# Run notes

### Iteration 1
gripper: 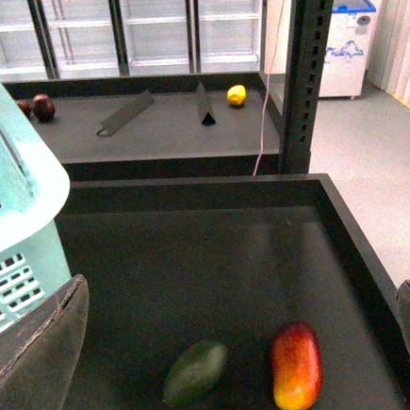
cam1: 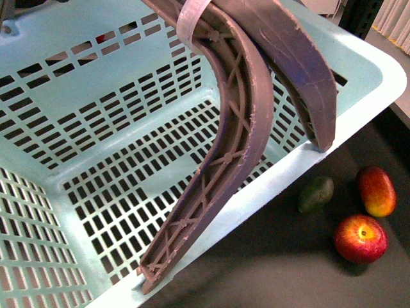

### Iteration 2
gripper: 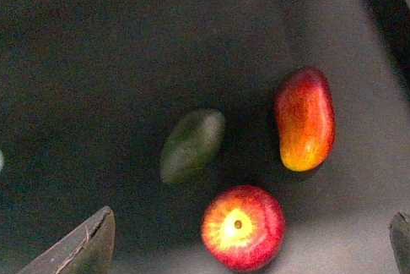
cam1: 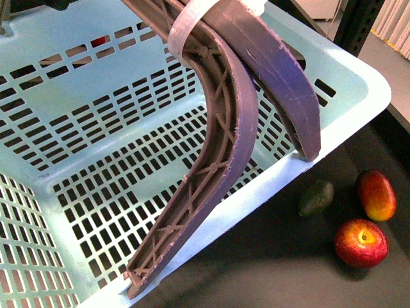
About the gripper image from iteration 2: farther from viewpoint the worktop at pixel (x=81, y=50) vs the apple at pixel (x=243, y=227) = worktop
